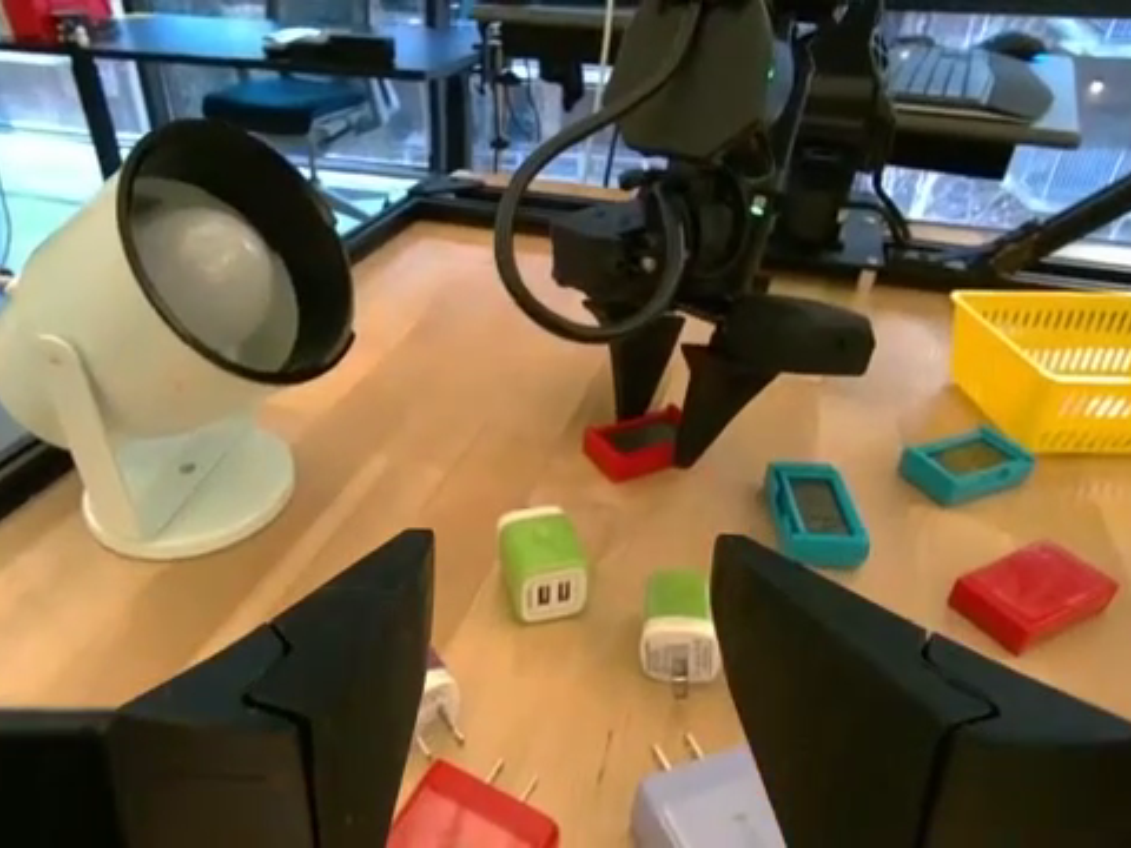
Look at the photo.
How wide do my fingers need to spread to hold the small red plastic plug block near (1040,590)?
About 0.04 metres

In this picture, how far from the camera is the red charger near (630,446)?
About 0.41 metres

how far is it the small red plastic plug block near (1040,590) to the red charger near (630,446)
About 0.19 metres

